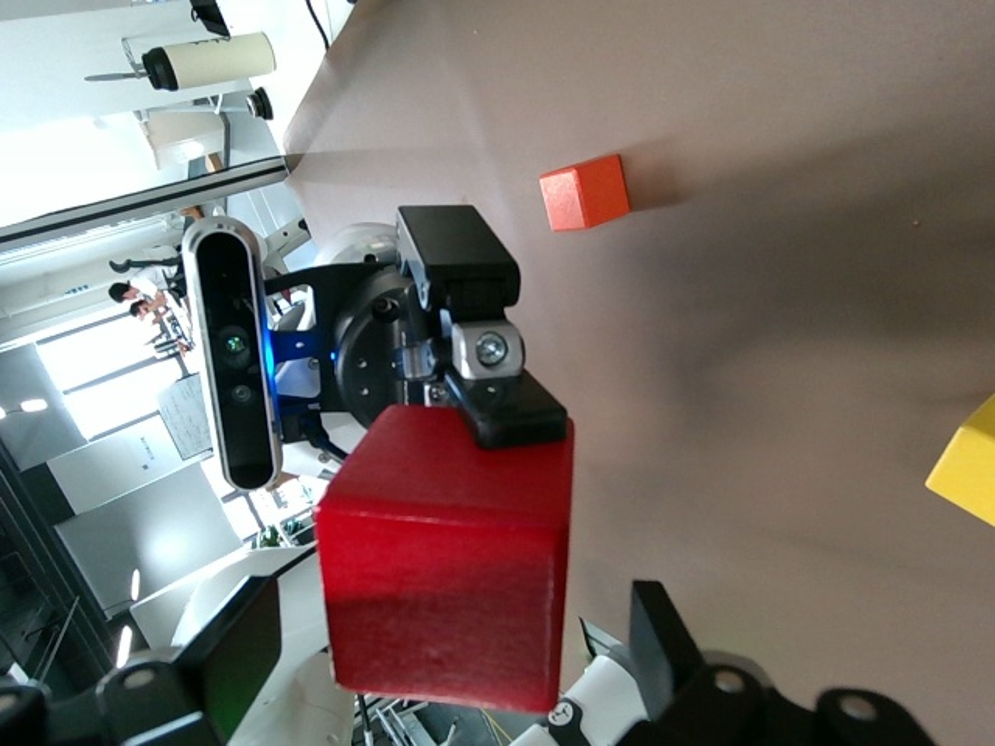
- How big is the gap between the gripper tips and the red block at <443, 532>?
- About 19 millimeters
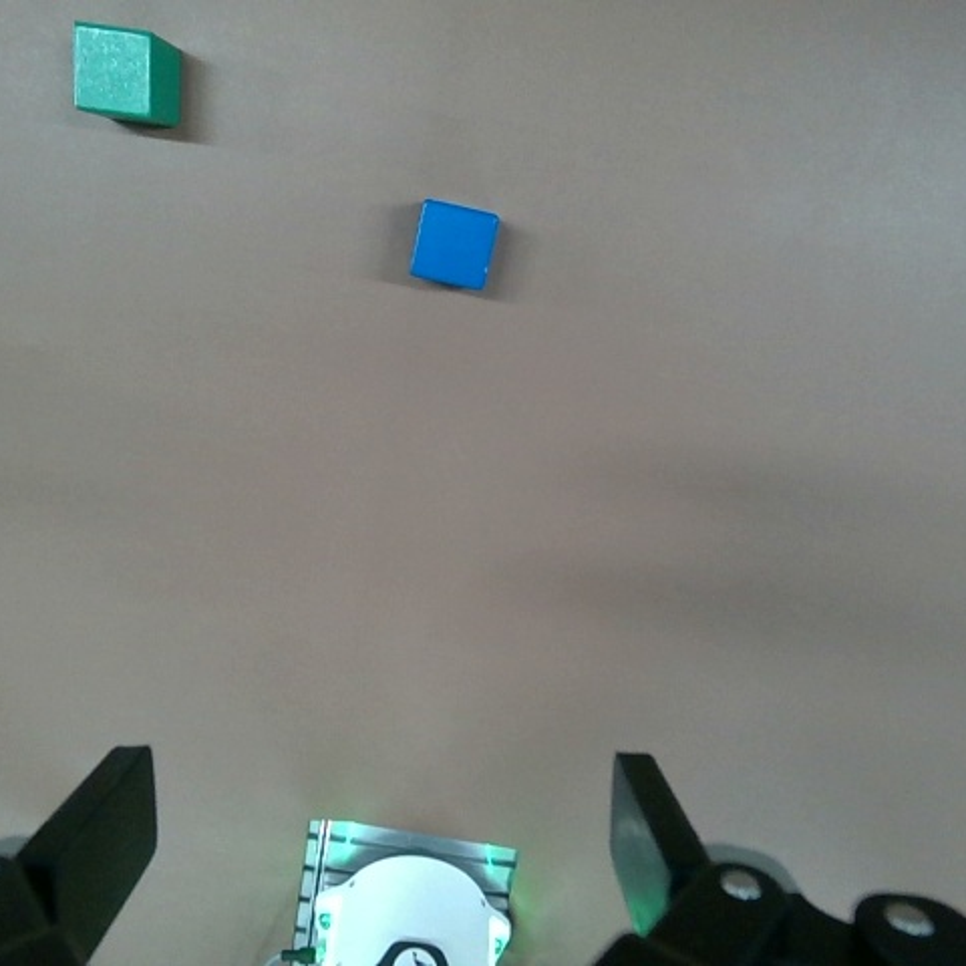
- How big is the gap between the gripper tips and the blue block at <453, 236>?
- About 408 millimeters
